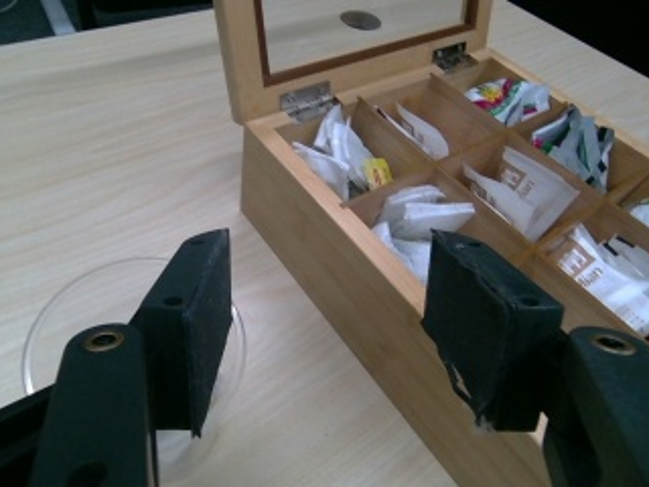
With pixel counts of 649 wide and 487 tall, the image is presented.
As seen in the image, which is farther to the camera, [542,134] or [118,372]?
[542,134]

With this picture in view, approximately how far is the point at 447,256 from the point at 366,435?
16.5 cm

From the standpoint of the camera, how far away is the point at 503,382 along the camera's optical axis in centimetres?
7.8

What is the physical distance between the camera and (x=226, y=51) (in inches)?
9.41

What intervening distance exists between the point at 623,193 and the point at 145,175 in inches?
12.91

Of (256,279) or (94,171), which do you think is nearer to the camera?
(256,279)

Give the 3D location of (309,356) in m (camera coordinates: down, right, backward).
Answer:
(0.064, -0.009, -0.251)

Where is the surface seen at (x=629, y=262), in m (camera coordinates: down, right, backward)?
(0.011, 0.172, -0.260)

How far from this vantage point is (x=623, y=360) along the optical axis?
2.62 inches

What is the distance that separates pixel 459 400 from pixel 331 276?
0.088 metres

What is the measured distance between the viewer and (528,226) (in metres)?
0.292

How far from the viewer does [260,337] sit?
25.3 cm

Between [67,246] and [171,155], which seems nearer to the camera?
[67,246]

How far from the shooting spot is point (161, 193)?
0.309 metres

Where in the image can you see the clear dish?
(55, 313)

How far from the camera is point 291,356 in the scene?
249mm

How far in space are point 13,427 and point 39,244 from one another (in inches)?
9.77

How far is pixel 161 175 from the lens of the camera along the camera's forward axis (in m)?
0.320
